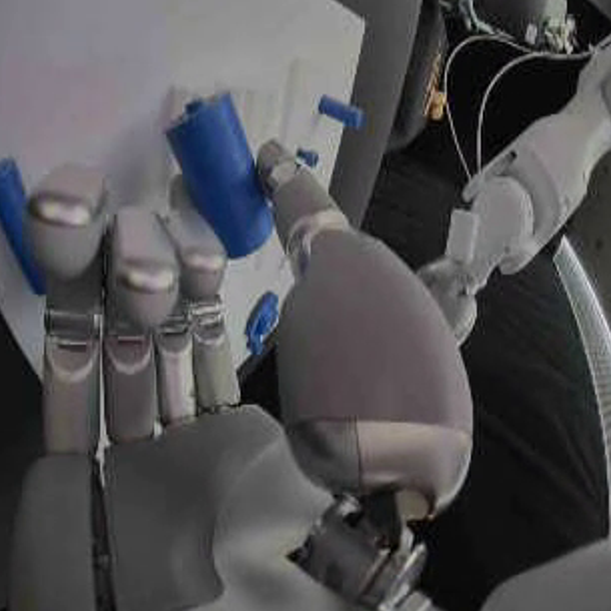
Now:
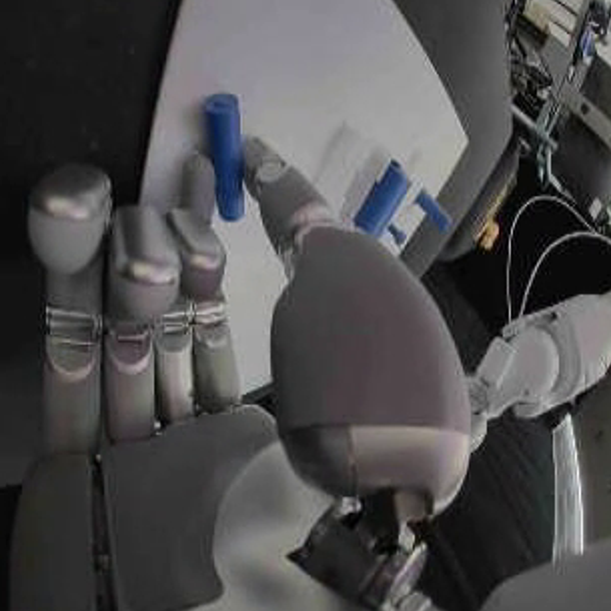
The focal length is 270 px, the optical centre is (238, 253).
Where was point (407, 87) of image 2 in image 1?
[242, 6]
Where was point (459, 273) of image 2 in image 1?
[418, 151]
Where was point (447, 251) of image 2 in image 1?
[397, 139]
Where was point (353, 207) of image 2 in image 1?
hidden
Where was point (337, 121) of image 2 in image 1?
[160, 93]
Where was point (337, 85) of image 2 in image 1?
[138, 59]
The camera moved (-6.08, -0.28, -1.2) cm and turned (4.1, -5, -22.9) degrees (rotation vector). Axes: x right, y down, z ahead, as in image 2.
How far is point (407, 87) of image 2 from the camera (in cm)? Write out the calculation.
Match in image 1: (242, 6)
Lens distortion: too large to triangulate
Depth by eye ≈ 15.6 cm
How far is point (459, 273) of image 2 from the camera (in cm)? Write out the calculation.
Match in image 1: (418, 151)
Lens distortion: too large to triangulate
Depth by eye ≈ 233.5 cm
